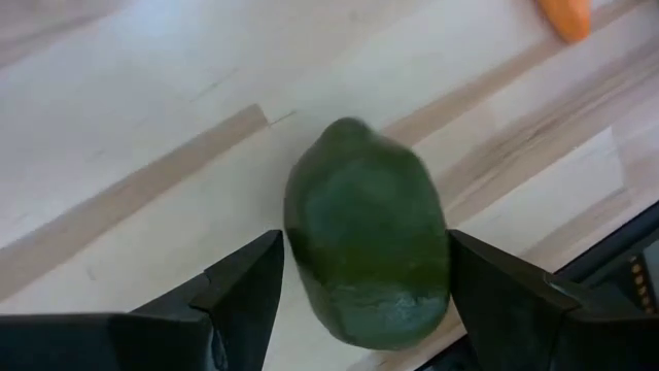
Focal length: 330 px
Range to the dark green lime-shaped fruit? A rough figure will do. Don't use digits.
Nine centimetres
